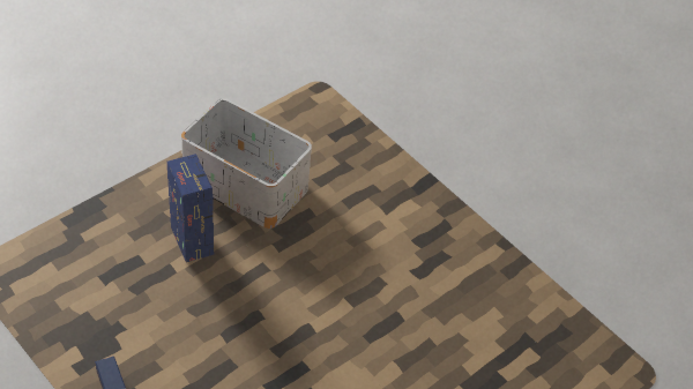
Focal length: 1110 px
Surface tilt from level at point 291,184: 90°
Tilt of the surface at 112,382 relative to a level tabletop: 0°
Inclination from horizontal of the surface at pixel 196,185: 2°
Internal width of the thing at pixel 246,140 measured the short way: 2.1 inches
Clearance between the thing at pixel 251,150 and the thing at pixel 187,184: 1.0 inches
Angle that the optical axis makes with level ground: 49°
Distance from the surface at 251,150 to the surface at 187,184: 5.3 inches
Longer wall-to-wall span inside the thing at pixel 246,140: 3.5 inches
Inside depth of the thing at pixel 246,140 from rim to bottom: 2.0 inches
